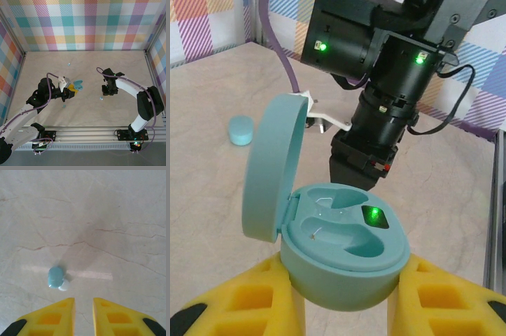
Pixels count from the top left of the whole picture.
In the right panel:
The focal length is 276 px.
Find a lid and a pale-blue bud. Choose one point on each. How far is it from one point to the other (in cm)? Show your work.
Lid: at (272, 168), depth ≈ 7.6 cm
Pale-blue bud: at (241, 129), depth ≈ 45.8 cm
Offset in the image plane ≈ 16.4 cm
Depth offset = 45.8 - 7.6 = 38.2 cm
Distance = sqrt(offset in the image plane^2 + depth offset^2) = sqrt(16.4^2 + 38.2^2) = 41.6 cm
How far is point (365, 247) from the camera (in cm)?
8.3
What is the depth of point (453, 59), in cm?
23.5
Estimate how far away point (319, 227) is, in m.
0.09
